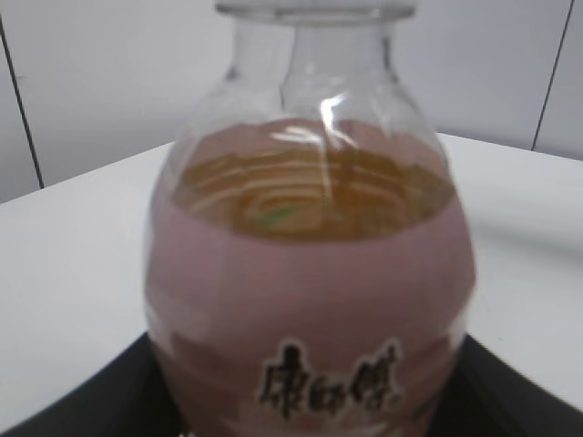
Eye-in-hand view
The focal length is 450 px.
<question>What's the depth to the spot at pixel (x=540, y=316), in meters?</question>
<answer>0.273</answer>
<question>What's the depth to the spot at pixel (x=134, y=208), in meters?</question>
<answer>0.377</answer>
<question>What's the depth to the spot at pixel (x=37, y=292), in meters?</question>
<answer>0.275</answer>
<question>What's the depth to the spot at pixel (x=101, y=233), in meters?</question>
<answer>0.340</answer>
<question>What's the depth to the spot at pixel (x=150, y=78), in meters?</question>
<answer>0.521</answer>
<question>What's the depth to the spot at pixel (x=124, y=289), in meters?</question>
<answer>0.288</answer>
